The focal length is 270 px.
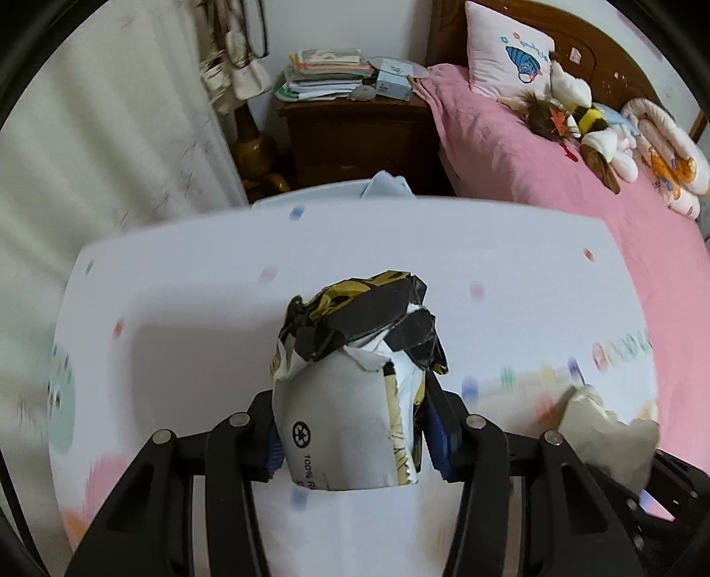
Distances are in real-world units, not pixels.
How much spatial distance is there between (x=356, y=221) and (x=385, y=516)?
198 millimetres

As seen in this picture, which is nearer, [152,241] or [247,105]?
[152,241]

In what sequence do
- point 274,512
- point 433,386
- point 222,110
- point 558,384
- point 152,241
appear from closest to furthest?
point 433,386
point 274,512
point 558,384
point 152,241
point 222,110

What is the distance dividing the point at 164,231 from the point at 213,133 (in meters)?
0.586

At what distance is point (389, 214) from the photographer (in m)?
0.202

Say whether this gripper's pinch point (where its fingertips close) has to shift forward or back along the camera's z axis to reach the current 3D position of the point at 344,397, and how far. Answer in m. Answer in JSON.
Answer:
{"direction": "back", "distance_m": 0.059}

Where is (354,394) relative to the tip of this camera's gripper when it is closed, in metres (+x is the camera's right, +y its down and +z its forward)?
(0.000, -0.009, -0.059)

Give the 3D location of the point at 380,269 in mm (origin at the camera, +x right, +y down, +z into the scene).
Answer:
(18, -20, 182)

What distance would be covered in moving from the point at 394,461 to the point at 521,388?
0.421 feet

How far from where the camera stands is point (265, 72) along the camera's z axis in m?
0.532

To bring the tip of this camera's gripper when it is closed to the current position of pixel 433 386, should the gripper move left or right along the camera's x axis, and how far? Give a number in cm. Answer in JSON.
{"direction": "right", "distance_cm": 2.9}

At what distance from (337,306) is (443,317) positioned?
4.02 inches

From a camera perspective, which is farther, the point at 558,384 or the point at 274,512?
the point at 558,384

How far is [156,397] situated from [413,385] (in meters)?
0.171

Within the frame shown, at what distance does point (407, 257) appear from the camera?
18.6cm

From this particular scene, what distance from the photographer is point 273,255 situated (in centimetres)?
18.7

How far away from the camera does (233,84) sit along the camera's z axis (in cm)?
48.9

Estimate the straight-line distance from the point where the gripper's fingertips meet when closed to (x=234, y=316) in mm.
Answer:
90

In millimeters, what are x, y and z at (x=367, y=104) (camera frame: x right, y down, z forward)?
(37, -535, 611)

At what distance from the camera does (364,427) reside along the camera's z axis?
6.7 centimetres

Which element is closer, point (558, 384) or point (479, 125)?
point (558, 384)

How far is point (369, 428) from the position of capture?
0.067m

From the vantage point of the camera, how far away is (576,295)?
17.3cm

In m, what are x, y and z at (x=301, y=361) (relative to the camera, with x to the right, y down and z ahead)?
(-0.016, 0.019, 0.081)

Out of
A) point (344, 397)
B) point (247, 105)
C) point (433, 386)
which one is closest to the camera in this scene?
point (344, 397)

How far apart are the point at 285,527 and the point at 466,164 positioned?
74.1cm

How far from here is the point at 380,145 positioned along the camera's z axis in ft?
2.469
